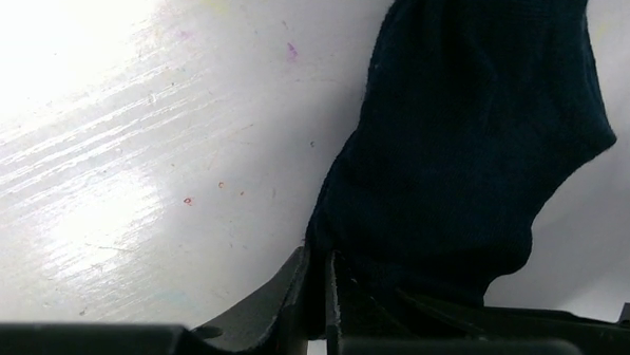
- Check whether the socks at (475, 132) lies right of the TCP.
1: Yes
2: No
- 1
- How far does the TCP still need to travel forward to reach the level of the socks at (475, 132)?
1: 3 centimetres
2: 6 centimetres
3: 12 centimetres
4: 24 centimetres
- 1
